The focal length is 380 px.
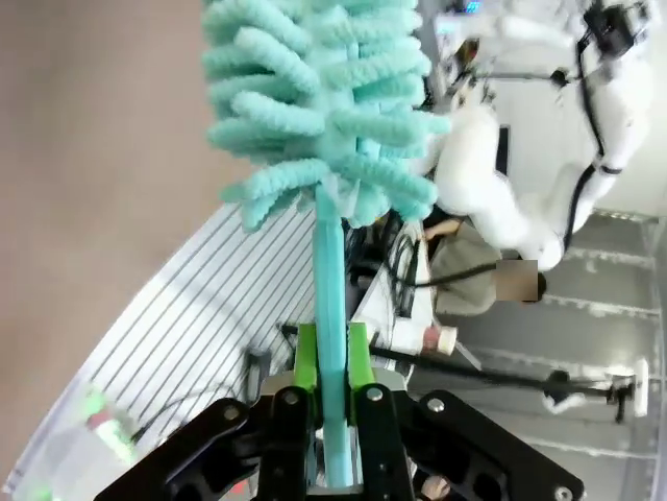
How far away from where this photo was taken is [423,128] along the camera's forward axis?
108mm

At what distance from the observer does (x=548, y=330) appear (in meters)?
2.590

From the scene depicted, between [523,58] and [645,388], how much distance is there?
2.708 m

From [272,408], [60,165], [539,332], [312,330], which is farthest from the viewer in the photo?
[539,332]

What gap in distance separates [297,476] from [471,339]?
9.661ft

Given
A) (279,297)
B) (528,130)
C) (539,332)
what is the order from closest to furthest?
(279,297), (539,332), (528,130)

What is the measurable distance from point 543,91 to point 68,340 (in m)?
3.481

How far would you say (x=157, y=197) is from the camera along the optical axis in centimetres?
38.5

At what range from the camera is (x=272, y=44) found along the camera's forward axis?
9.7 cm

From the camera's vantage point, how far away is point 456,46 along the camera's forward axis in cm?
154.0

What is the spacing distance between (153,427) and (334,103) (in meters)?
0.634

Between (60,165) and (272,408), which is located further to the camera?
(60,165)

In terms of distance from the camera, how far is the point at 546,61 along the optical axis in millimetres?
2224

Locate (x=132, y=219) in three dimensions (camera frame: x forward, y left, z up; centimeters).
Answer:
(36.1, 21.2, 3.8)

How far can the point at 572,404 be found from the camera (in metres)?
1.079

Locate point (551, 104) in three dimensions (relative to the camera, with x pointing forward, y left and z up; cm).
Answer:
(273.4, -189.3, 131.2)

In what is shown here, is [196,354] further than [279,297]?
No

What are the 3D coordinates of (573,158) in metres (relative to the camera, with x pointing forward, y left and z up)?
(2.990, -2.255, 0.921)

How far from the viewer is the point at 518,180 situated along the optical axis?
348.3 centimetres

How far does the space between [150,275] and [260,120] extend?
34.8 cm

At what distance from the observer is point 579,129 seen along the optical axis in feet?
9.052

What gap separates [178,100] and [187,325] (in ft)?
1.249

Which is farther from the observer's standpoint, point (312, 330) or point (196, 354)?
point (196, 354)
